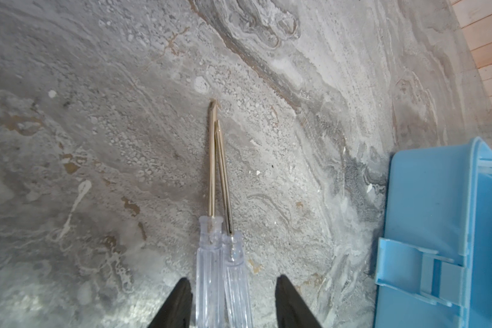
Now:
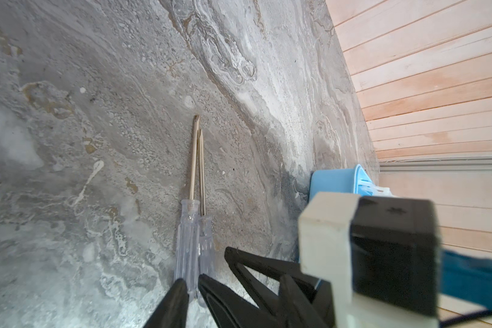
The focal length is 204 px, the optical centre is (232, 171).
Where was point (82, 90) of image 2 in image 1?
[52, 94]
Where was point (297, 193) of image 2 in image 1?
[369, 186]
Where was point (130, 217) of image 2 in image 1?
[133, 245]
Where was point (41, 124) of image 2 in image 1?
[4, 146]
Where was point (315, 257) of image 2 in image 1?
moved
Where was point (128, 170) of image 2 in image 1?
[124, 187]
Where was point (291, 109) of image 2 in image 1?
[356, 71]
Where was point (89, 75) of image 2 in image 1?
[58, 73]
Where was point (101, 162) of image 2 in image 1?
[88, 182]
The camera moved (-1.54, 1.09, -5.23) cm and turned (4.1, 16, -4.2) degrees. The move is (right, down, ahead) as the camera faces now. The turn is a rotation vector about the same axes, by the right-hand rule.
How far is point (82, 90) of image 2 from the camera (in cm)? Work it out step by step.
Same point in image 1: (52, 94)
Lens distortion: small
With the camera's turn undone = (52, 94) rotated by (-4.1, -16, 4.2) degrees = (-68, 65)
Disparity in x = -68 - 82 = -150 px
Pixels from centre = -68 - 232 = -300 px
Depth = (focal length · move right - pixels from centre · move ahead) / disparity = (204 · (-1.54) - (-300) · (-5.23)) / (-150) = (-314.16 - 1569) / (-150) = -1883.16 / (-150) = 12.6 cm
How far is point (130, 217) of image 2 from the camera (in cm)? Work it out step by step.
Same point in image 1: (133, 245)
Lens distortion: small, but non-square pixels can throw off triangulation
Estimated depth ≈ 14.4 cm
